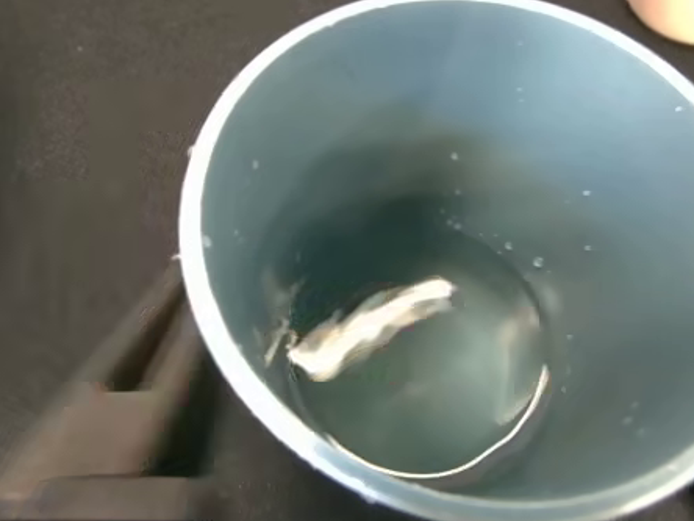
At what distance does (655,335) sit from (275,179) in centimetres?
7.2

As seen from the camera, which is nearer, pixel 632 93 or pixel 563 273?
pixel 632 93

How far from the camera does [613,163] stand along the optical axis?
89 mm

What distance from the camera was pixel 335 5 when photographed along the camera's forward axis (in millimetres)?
189

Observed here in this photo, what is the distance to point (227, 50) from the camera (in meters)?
0.187

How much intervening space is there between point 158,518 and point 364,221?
82 mm

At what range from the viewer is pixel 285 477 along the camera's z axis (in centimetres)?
13.8

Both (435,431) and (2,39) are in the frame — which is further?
(2,39)

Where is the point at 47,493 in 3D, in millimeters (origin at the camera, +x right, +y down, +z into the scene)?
(-38, 30, 67)

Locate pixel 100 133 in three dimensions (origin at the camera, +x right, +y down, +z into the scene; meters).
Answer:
(-0.084, -0.043, 0.178)

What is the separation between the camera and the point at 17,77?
0.188 m

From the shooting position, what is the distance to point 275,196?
0.312 feet

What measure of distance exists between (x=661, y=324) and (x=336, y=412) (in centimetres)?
8.3

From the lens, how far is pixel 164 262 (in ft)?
0.526

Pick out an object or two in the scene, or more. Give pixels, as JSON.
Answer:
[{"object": "small clear crumpled scrap", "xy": [366, 326]}]

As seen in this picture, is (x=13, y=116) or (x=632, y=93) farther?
(x=13, y=116)

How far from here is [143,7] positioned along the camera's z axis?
0.197 m

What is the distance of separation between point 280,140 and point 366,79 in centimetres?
1.9
